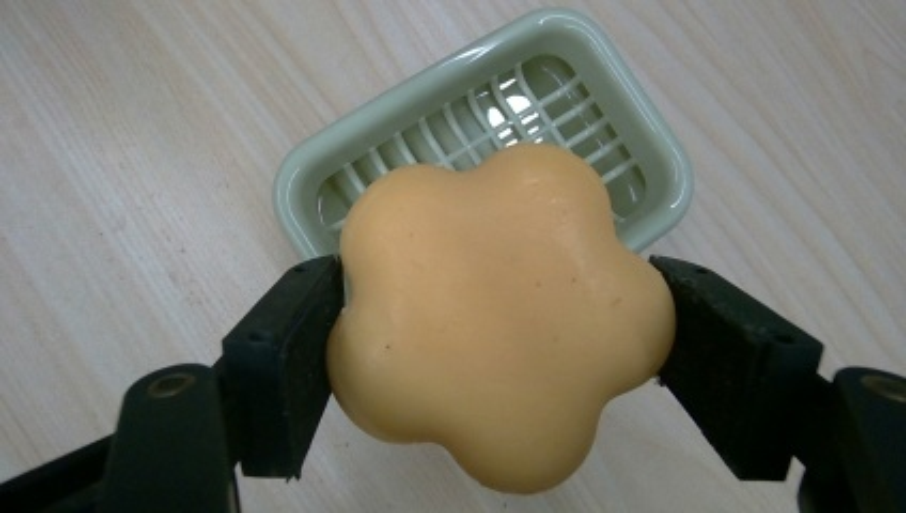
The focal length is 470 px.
> Does the glossy flower-shaped orange soap at pixel (505, 325) fit in 3 centimeters of space side to side? Answer in JSON.
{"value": false}
> Distance from the glossy flower-shaped orange soap at pixel (505, 325) to the soap dish at pixel (537, 86)? Measure in centimeters. Answer in JSON.
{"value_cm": 12.2}
> Camera-wise, the soap dish at pixel (537, 86) or the glossy flower-shaped orange soap at pixel (505, 325), which is closer? Answer in JSON.
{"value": "glossy flower-shaped orange soap"}
